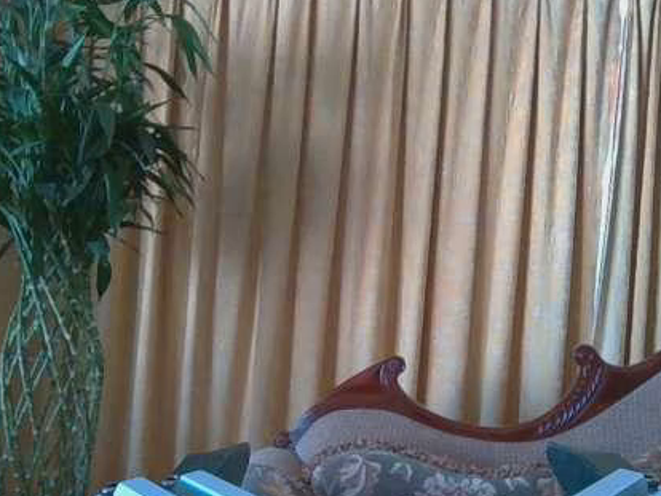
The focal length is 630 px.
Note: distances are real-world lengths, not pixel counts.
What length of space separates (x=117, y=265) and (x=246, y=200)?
58.7cm

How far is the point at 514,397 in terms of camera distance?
2.326 metres

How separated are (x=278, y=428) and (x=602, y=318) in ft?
4.336

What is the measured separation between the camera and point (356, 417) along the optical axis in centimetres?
181.3

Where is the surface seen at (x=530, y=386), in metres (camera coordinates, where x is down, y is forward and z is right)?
(0.522, 2.294, 0.755)

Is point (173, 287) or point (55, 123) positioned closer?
point (55, 123)

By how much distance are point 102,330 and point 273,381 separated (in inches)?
28.12

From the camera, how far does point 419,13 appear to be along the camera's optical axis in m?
2.519

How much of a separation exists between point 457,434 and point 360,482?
1.289ft

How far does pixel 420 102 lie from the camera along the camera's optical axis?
8.135 feet

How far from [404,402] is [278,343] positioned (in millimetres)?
784

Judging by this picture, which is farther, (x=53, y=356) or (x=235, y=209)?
(x=235, y=209)

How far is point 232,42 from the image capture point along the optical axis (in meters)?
2.624

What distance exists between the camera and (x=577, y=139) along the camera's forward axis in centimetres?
235.5

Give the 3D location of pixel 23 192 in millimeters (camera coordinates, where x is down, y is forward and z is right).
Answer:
(-153, 1841, -863)

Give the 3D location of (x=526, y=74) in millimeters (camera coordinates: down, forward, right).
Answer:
(-660, 2422, 746)

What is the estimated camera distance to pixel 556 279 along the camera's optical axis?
2297 millimetres

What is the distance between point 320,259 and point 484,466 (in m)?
1.115

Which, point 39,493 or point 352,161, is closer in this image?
point 39,493

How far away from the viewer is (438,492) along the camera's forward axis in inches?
60.65

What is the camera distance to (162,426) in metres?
2.520
